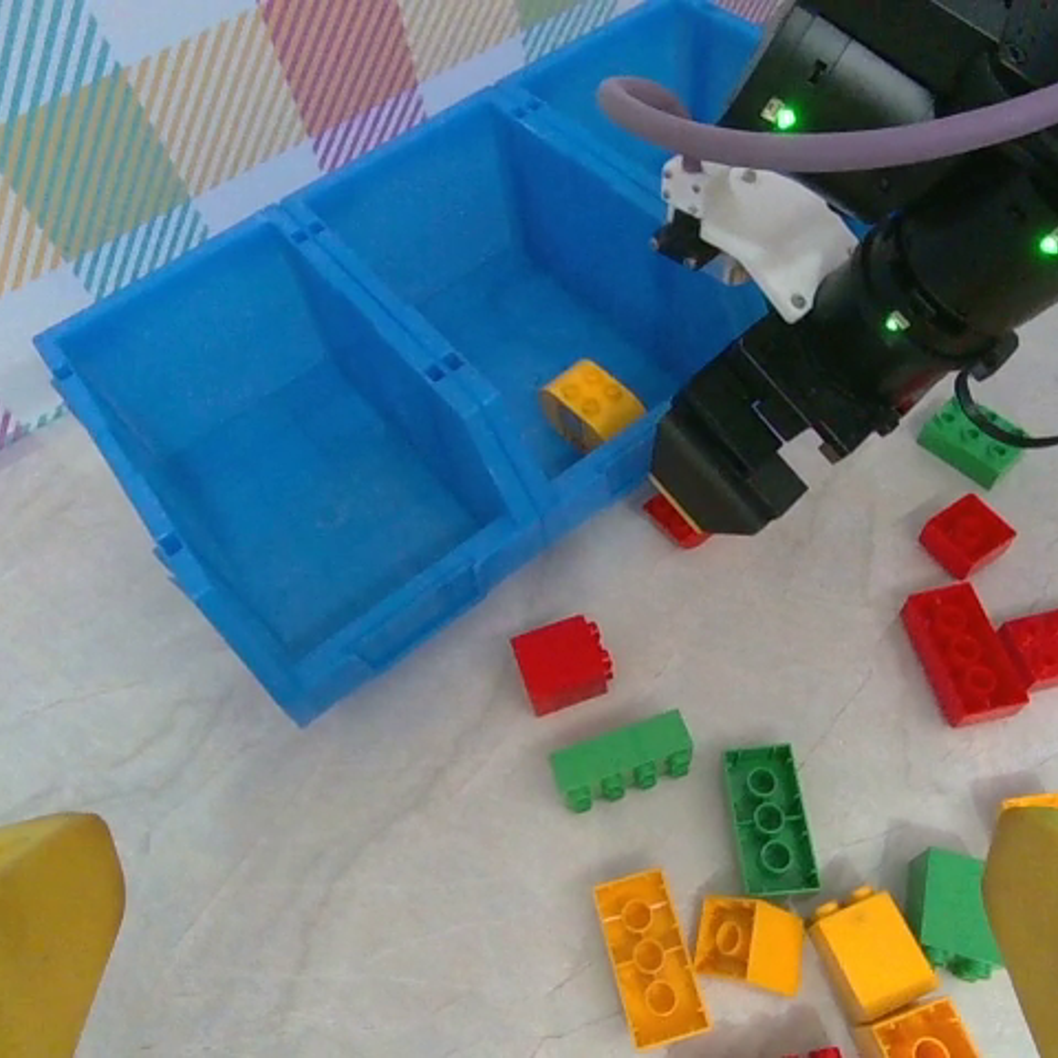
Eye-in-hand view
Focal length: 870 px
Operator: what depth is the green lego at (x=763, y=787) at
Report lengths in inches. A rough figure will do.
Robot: Approx. 15 in.
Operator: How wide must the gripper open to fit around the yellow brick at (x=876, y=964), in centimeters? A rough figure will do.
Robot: Approx. 4 cm.
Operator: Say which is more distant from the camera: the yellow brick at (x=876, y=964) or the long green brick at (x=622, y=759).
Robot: The long green brick.
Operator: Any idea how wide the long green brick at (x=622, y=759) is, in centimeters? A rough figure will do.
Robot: Approx. 2 cm.
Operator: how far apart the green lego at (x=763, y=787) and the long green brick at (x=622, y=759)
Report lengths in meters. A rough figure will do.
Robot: Approx. 0.07 m.
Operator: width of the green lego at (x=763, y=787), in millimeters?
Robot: Approx. 31 mm.
